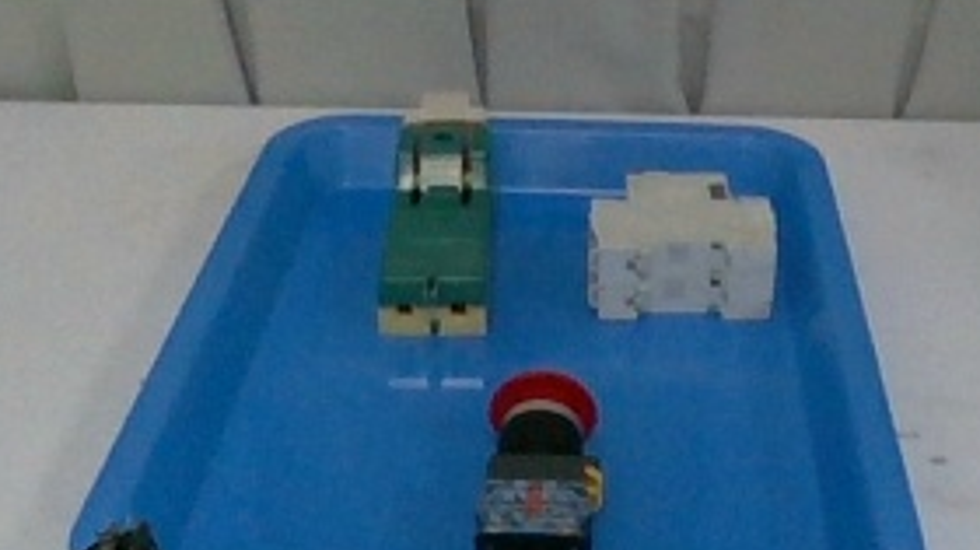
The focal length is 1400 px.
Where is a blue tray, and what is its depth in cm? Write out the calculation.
Pixel: (299, 450)
Opposite edges: (157, 366), (881, 387)
Apparent size = sqrt((881 - 157)**2 + (387 - 366)**2) = 724 px
Actual size ~ 26.2 cm
Distance from the camera = focal length * actual size / apparent size = 1400 * 26.2 / 724 = 50.7 cm
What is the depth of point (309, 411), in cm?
53.5
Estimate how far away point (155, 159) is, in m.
0.709
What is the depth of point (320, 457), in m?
0.512
